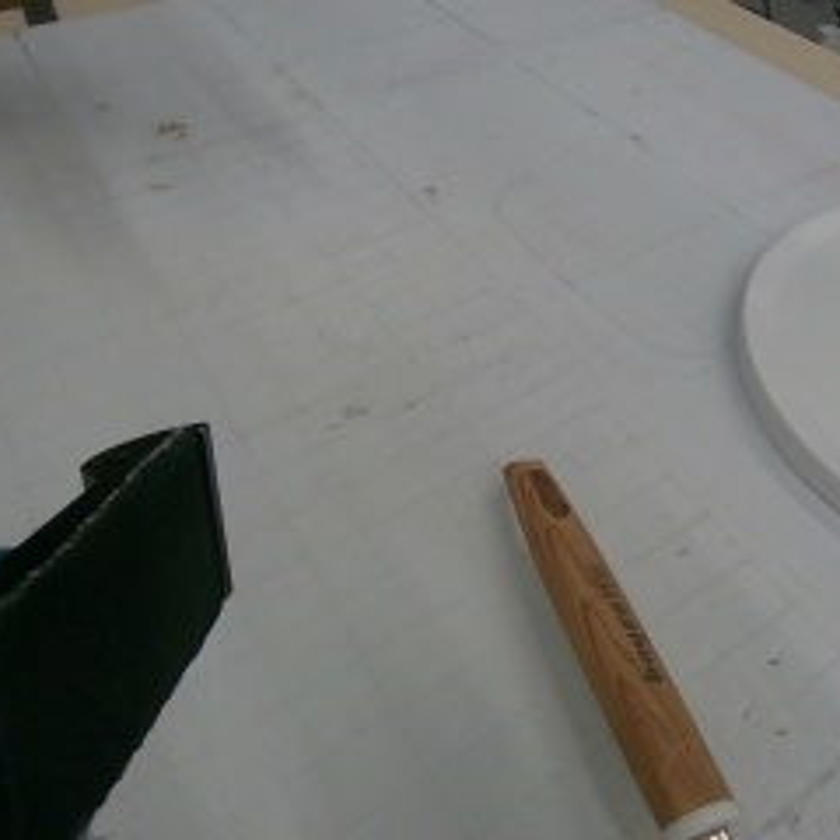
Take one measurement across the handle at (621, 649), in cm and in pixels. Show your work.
Actual span ~ 1.9 cm
Edges: (582, 669), (645, 638)
Span in pixels = sqrt((645 - 582)**2 + (669 - 638)**2) = 70 px
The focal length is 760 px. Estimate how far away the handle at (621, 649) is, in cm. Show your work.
Distance = focal length * actual span / span in pixels = 760 * 1.9 / 70 = 20.6 cm
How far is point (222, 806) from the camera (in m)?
0.19
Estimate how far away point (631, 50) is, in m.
0.48
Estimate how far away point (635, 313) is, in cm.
31.5
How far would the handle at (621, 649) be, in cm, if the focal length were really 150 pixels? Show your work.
Distance = focal length * actual span / span in pixels = 150 * 1.9 / 70 = 4.1 cm
